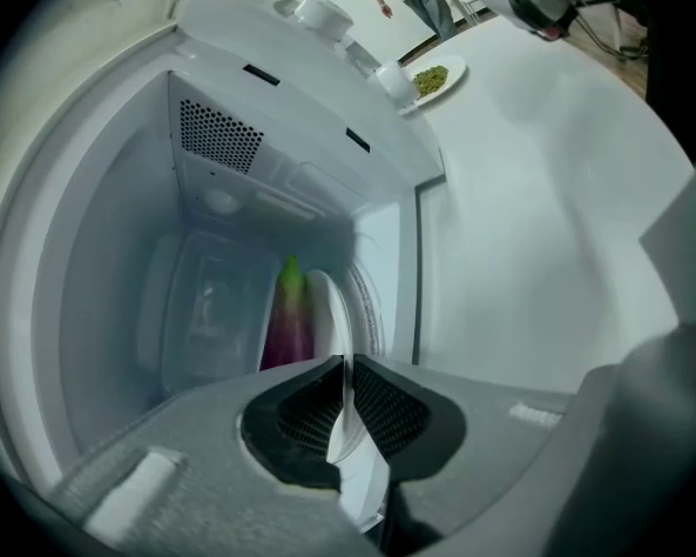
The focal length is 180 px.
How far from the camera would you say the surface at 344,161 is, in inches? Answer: approximately 4.1 inches
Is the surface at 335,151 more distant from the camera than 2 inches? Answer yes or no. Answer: yes
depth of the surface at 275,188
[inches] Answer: approximately 5.2 inches
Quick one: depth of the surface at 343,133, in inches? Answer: approximately 4.1 inches
